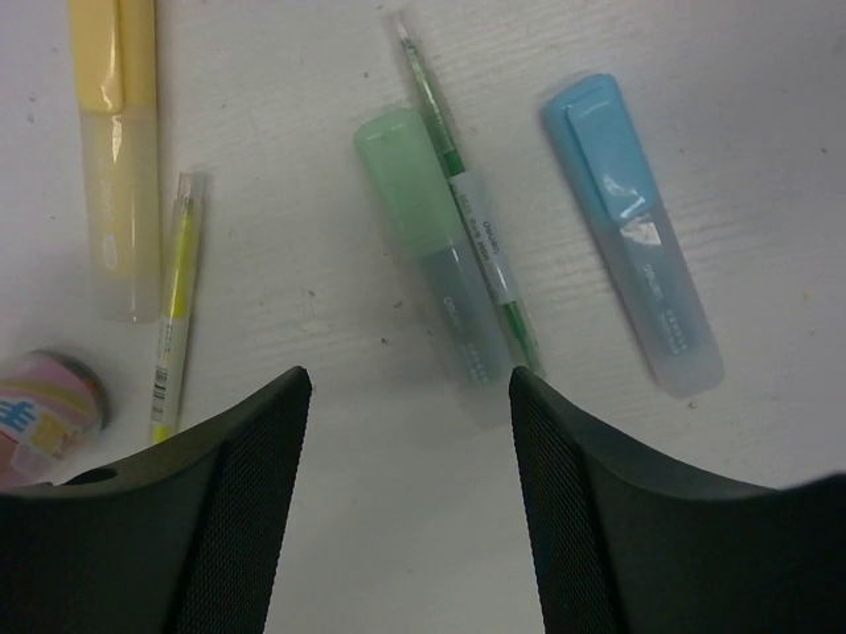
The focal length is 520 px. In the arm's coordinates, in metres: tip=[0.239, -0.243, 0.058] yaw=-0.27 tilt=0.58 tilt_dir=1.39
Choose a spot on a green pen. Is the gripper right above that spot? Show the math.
Green pen: at (465, 181)
Going straight down, the gripper lands at: (415, 349)
Gap right in the image ~ 0.018 m
Gap up in the image ~ 0.062 m
Image right, in the arm's axes = (cos(yaw), sin(yaw)) = (cos(-0.27), sin(-0.27)) = (0.964, -0.267)
Image up, in the arm's axes = (-sin(yaw), cos(yaw)) = (0.267, 0.964)
Move = gap right * image right + gap up * image up = 0.018 * (0.964, -0.267) + 0.062 * (0.267, 0.964) = (0.034, 0.055) m
Target = tip + move = (0.239, -0.243) + (0.034, 0.055) = (0.273, -0.188) m
Distance to move = sqrt(0.034**2 + 0.055**2) = 0.065 m
Lined up (within 0.02 m)? 0.065 >= 0.02, so no
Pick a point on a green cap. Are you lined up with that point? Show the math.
Green cap: at (394, 148)
Going straight down, the gripper lands at: (415, 349)
Gap right in the image ~ -0.007 m
Gap up in the image ~ 0.073 m
Image right, in the arm's axes = (cos(yaw), sin(yaw)) = (cos(-0.27), sin(-0.27)) = (0.964, -0.267)
Image up, in the arm's axes = (-sin(yaw), cos(yaw)) = (0.267, 0.964)
Move = gap right * image right + gap up * image up = -0.007 * (0.964, -0.267) + 0.073 * (0.267, 0.964) = (0.013, 0.072) m
Target = tip + move = (0.239, -0.243) + (0.013, 0.072) = (0.252, -0.171) m
Distance to move = sqrt(0.013**2 + 0.072**2) = 0.073 m
Lined up (within 0.02 m)? 0.073 >= 0.02, so no
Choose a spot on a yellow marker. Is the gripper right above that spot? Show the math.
Yellow marker: at (113, 32)
Going straight down, the gripper lands at: (415, 349)
Gap right in the image ~ -0.090 m
Gap up in the image ~ 0.105 m
Image right, in the arm's axes = (cos(yaw), sin(yaw)) = (cos(-0.27), sin(-0.27)) = (0.964, -0.267)
Image up, in the arm's axes = (-sin(yaw), cos(yaw)) = (0.267, 0.964)
Move = gap right * image right + gap up * image up = -0.090 * (0.964, -0.267) + 0.105 * (0.267, 0.964) = (-0.059, 0.125) m
Target = tip + move = (0.239, -0.243) + (-0.059, 0.125) = (0.180, -0.118) m
Distance to move = sqrt((-0.059)**2 + 0.125**2) = 0.138 m
Lined up (within 0.02 m)? 0.138 >= 0.02, so no
